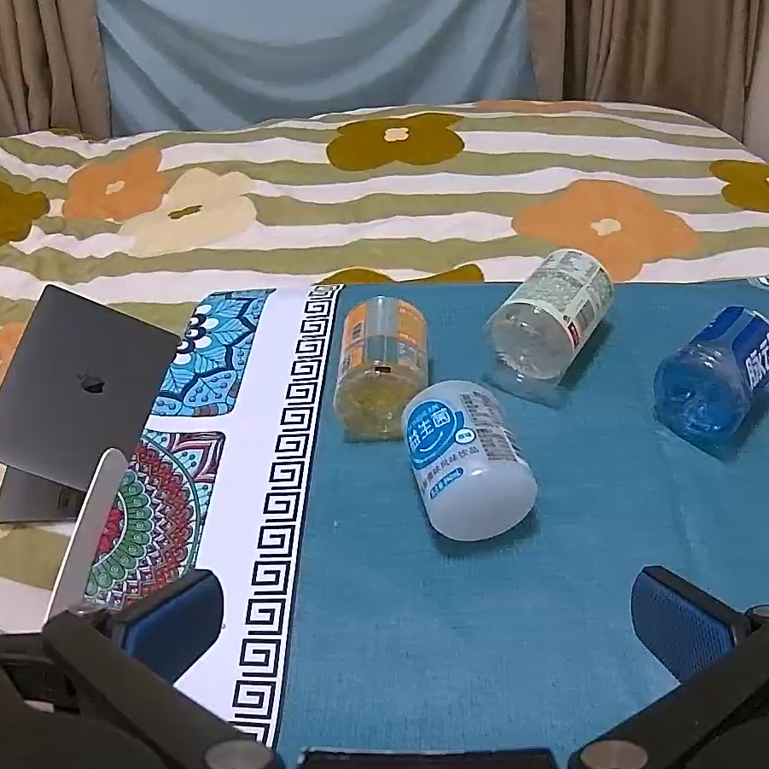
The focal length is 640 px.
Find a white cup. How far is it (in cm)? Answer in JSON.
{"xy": [470, 461], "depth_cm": 32.6}
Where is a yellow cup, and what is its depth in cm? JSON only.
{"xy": [376, 367], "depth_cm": 37.7}
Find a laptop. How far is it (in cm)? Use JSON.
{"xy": [78, 388], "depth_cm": 65.4}
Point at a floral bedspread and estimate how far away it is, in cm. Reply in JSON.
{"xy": [440, 196], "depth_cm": 99.8}
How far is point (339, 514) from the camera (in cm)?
38.0
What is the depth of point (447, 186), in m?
1.020
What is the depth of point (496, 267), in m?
0.858
